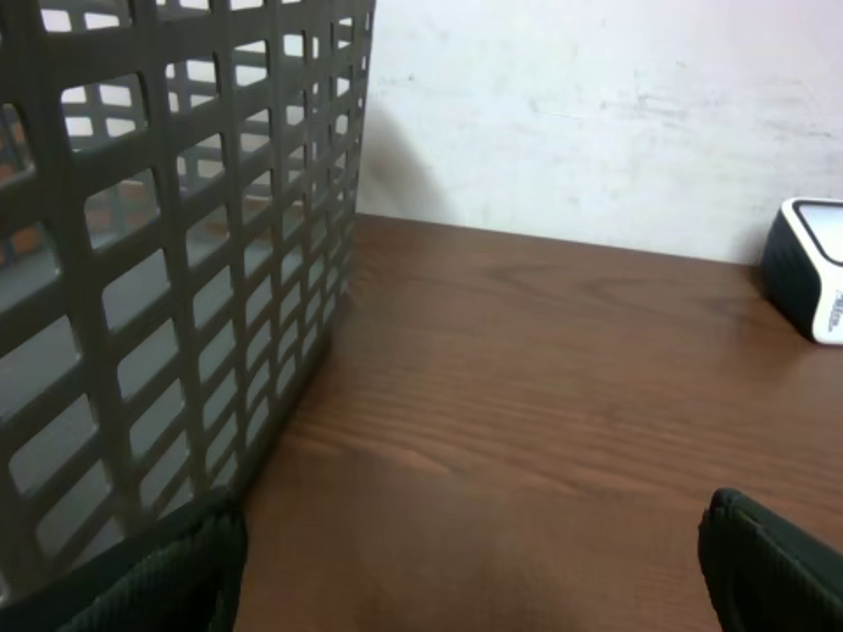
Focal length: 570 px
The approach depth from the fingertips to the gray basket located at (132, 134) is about 7.1 cm.
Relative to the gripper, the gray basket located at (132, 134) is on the left.
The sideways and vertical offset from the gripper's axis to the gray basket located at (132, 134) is 8.1 cm left and 5.2 cm up.
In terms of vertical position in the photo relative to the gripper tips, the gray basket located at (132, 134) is further up.
